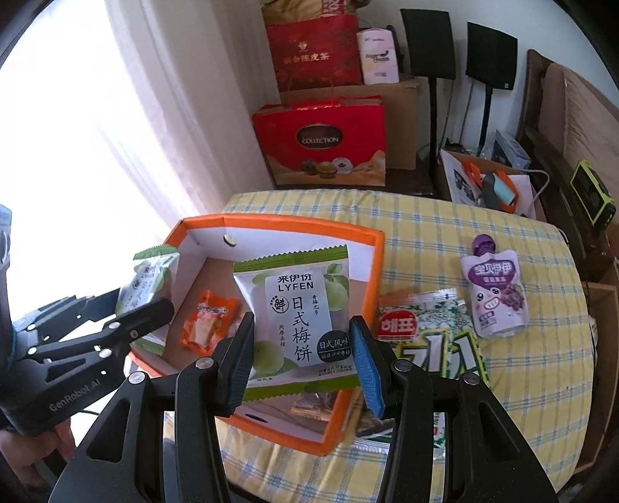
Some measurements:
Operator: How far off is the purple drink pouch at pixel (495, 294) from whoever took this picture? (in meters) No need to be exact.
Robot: 0.18 meters
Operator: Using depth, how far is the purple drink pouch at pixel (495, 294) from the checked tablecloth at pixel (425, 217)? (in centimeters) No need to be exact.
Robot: 15 centimeters
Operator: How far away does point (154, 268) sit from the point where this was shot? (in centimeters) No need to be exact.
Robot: 15 centimeters
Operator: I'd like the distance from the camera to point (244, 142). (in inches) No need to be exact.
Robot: 17 inches
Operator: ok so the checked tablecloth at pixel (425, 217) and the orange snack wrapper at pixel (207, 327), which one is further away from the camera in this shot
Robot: the checked tablecloth
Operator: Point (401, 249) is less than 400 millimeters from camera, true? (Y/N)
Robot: Y
